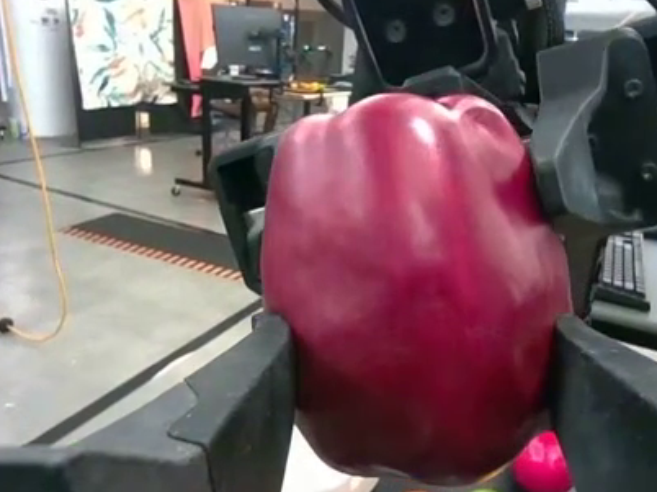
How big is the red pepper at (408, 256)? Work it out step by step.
True size: about 7.4 cm
Edges: (365, 100), (470, 480)
Size in the image = sqrt((470 - 365)^2 + (480 - 100)^2) = 394 px
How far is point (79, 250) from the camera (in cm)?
334.6
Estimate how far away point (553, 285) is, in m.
0.104
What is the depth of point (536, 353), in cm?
9.8
